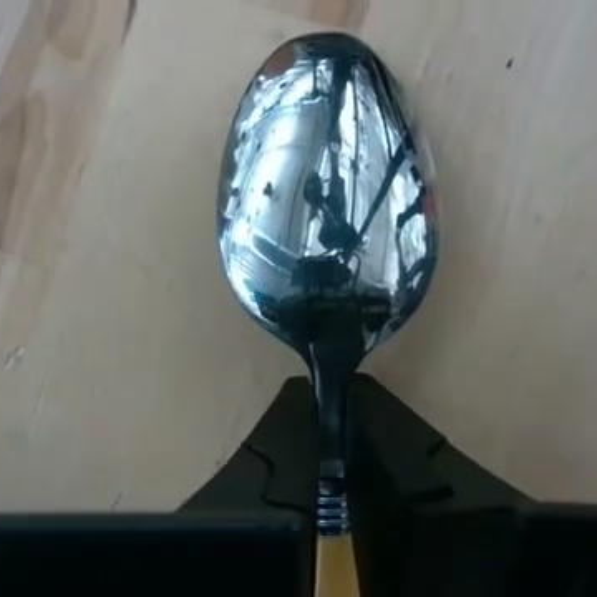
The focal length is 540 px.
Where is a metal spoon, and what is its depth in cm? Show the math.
Location: (327, 213)
Endpoints: (236, 293), (432, 272)
Size in the image = √((432 − 236)² + (293 − 272)²) = 197 px
Actual size ≈ 3.5 cm
Depth = focal length × actual size / size in the image = 540 × 3.5 / 197 = 9.6 cm
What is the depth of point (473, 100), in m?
0.10
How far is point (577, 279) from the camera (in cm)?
10.1
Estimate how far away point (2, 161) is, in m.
0.10
